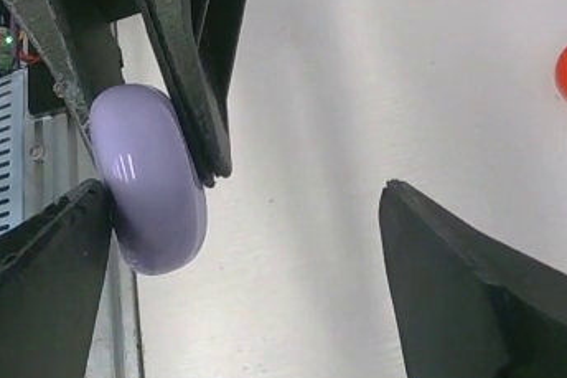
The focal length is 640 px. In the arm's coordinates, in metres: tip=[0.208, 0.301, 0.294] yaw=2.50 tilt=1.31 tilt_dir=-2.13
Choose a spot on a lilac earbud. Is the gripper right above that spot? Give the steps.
Lilac earbud: at (145, 165)
Going straight down, the gripper lands at: (384, 322)
Gap right in the picture ~ -0.021 m
Gap up in the picture ~ 0.004 m
Picture right, in the arm's axes = (cos(yaw), sin(yaw)) = (cos(2.50), sin(2.50)) = (-0.801, 0.598)
Picture up, in the arm's axes = (-sin(yaw), cos(yaw)) = (-0.598, -0.801)
Move = gap right * picture right + gap up * picture up = -0.021 * (-0.801, 0.598) + 0.004 * (-0.598, -0.801) = (0.014, -0.016) m
New position = tip + move = (0.208, 0.301) + (0.014, -0.016) = (0.222, 0.285) m
Length of the move = sqrt(0.014**2 + (-0.016)**2) = 0.021 m
Lined up (within 0.02 m)? 0.021 >= 0.02, so no
